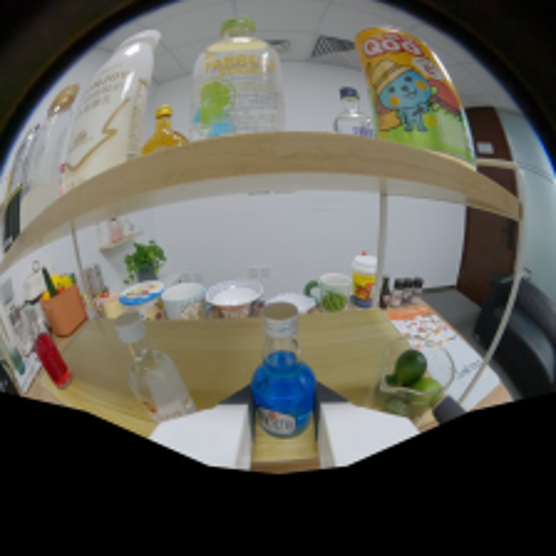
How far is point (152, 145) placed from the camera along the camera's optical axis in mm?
147

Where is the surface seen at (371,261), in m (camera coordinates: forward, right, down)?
(0.543, 0.248, -0.047)

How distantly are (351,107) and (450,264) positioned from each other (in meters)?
2.890

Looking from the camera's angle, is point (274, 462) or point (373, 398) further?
point (373, 398)

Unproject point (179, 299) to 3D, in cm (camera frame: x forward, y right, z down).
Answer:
(51.6, -25.2, 5.0)

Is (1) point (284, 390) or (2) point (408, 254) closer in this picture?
(1) point (284, 390)

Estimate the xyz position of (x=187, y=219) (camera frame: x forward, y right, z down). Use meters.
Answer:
(1.798, -0.823, -0.544)

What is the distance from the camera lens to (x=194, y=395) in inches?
6.41

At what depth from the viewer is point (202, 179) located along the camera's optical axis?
0.048 meters

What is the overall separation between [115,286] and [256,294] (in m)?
1.248

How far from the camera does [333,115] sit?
1.496 metres

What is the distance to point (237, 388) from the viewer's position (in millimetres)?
174

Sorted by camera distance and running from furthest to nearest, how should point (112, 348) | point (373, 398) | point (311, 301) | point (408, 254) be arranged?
point (408, 254), point (311, 301), point (112, 348), point (373, 398)

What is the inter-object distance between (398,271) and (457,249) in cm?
104.9

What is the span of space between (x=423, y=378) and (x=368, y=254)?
2074 millimetres

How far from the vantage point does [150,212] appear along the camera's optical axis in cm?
168.3

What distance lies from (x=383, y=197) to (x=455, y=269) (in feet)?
9.545

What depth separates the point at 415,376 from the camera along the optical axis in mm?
117

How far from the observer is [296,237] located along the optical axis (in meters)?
1.917

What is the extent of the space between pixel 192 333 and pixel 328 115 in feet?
6.787

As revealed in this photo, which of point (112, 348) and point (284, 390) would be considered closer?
point (284, 390)

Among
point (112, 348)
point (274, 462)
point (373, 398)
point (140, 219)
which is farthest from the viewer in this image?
point (140, 219)

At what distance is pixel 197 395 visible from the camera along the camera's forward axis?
16.3 cm
